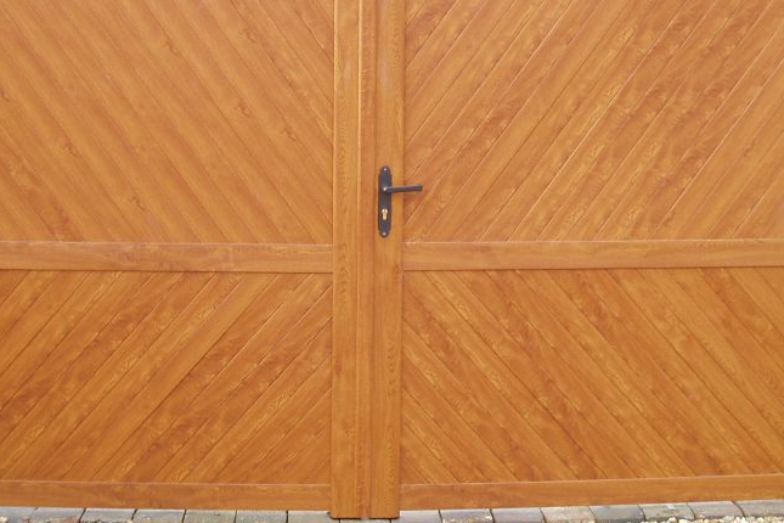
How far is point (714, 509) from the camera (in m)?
3.795
